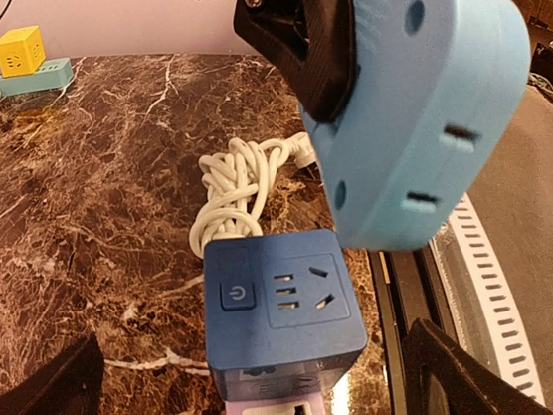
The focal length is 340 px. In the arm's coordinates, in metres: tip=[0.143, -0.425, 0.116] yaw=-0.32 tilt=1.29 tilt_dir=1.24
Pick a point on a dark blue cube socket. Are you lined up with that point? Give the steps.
Dark blue cube socket: at (285, 329)
Where the gripper would land if lowered vertically: (241, 375)
Gap right in the picture ~ 0.016 m
Gap up in the picture ~ 0.016 m
Picture right, in the arm's axes = (cos(yaw), sin(yaw)) = (cos(-0.32), sin(-0.32)) = (0.949, -0.315)
Picture up, in the arm's axes = (-sin(yaw), cos(yaw)) = (0.315, 0.949)
Move = gap right * picture right + gap up * picture up = 0.016 * (0.949, -0.315) + 0.016 * (0.315, 0.949) = (0.020, 0.010) m
Goal = tip + move = (0.143, -0.425) + (0.020, 0.010) = (0.163, -0.415) m
Length of the move = sqrt(0.020**2 + 0.010**2) = 0.022 m
Lined up (within 0.02 m)? 0.022 >= 0.02, so no
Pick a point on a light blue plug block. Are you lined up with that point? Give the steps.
Light blue plug block: at (445, 44)
Where the gripper would land if lowered vertically: (241, 375)
Gap right in the picture ~ 0.025 m
Gap up in the picture ~ 0.002 m
Picture right, in the arm's axes = (cos(yaw), sin(yaw)) = (cos(-0.32), sin(-0.32)) = (0.949, -0.315)
Picture up, in the arm's axes = (-sin(yaw), cos(yaw)) = (0.315, 0.949)
Move = gap right * picture right + gap up * picture up = 0.025 * (0.949, -0.315) + 0.002 * (0.315, 0.949) = (0.024, -0.006) m
Goal = tip + move = (0.143, -0.425) + (0.024, -0.006) = (0.167, -0.431) m
Length of the move = sqrt(0.024**2 + (-0.006)**2) = 0.025 m
Lined up (within 0.02 m)? 0.025 >= 0.02, so no
